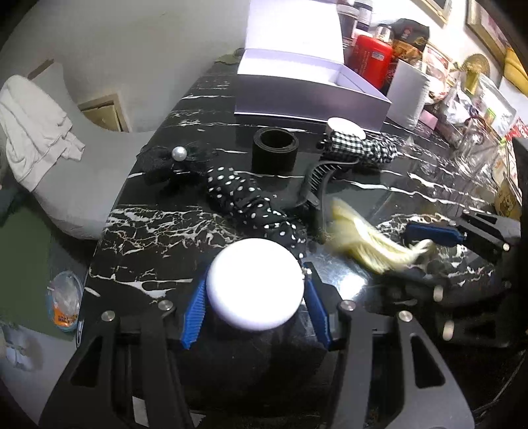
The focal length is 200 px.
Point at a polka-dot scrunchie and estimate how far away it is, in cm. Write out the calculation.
Position in the image: (235, 192)
Edge pixels: (207, 176), (306, 239)
Span in pixels = √((306 − 207)² + (239 − 176)²) = 117 px
Real span ≈ 8.6 cm
Distance from the camera = focal length × real span / span in pixels = 200 × 8.6 / 117 = 14.7 cm
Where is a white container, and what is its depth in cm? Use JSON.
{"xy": [292, 70], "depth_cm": 36.6}
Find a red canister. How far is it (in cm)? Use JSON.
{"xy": [369, 60], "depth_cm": 32.9}
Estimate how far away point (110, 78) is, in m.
0.52
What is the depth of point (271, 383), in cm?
8.8
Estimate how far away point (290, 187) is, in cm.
17.6
